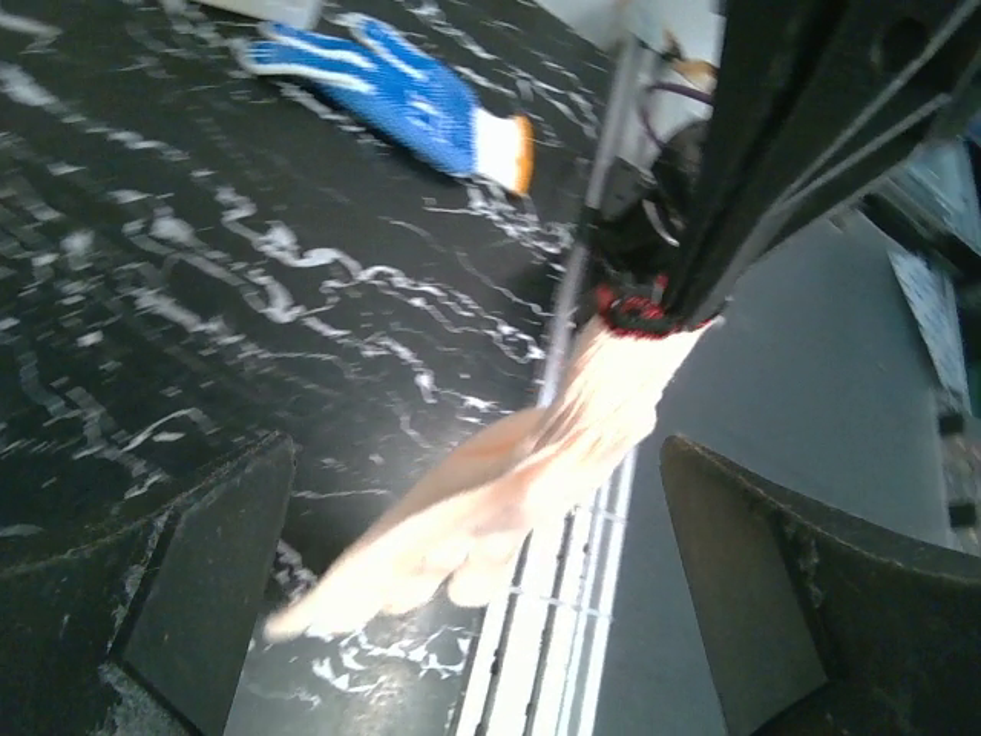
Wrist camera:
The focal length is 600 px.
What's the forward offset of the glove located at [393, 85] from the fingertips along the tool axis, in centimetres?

Approximately 36.9 cm.

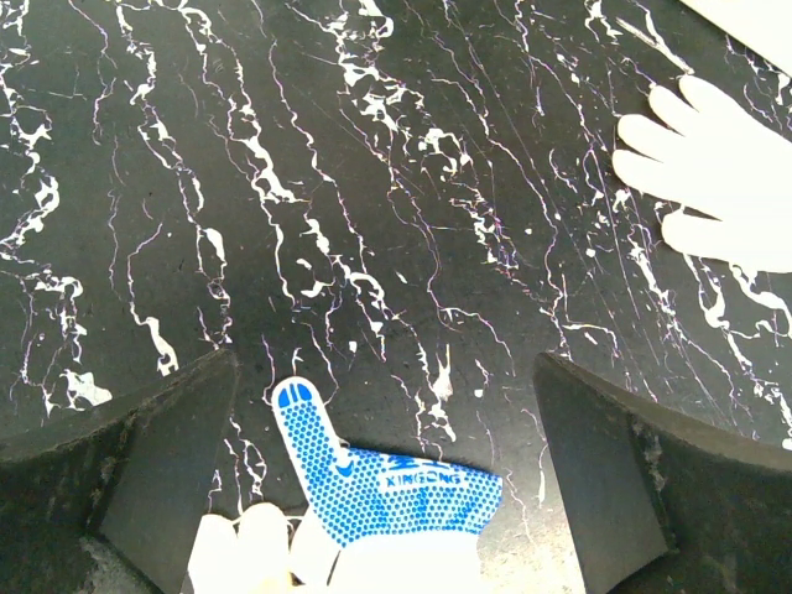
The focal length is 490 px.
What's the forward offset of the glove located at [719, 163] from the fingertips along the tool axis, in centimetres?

Approximately 24.6 cm.

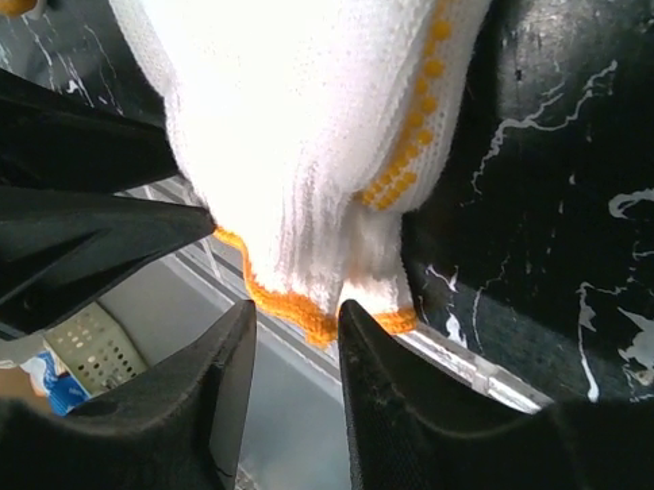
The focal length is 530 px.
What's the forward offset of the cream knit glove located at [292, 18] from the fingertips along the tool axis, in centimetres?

Approximately 2.0 cm.

